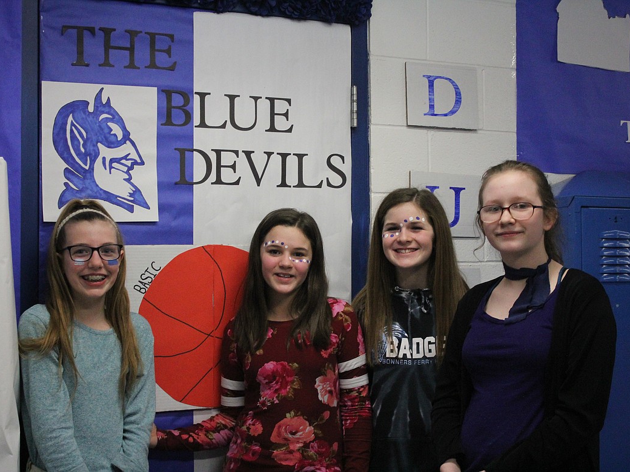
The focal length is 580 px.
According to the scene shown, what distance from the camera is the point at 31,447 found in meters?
1.43

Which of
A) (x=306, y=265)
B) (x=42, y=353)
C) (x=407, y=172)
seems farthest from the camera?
(x=407, y=172)

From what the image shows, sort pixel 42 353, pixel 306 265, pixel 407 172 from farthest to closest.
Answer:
pixel 407 172 → pixel 306 265 → pixel 42 353

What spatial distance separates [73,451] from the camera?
4.46 ft

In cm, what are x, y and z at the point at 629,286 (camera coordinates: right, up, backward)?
(108, -17, -201)

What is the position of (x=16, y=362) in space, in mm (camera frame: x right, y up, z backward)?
(-691, -293, -1347)

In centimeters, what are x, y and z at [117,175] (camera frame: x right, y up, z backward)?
(-57, 17, -169)

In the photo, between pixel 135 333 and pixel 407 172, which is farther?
pixel 407 172

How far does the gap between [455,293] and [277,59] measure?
35.7 inches

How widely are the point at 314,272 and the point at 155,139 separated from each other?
61cm

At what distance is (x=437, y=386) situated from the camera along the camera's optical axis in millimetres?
1364

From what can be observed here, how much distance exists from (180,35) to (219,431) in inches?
46.4

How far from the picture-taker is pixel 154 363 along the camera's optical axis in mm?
1697

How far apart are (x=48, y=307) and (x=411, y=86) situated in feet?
4.27

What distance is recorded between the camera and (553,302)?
115 centimetres

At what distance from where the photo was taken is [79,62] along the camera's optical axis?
166cm

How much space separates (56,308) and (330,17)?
1195 mm

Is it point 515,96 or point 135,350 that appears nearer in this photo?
point 135,350

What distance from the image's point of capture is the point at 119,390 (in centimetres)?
147

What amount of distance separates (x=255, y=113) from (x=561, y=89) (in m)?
1.15

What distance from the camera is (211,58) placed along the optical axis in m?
1.78

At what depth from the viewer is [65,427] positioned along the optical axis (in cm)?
136

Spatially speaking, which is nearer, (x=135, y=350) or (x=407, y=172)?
(x=135, y=350)
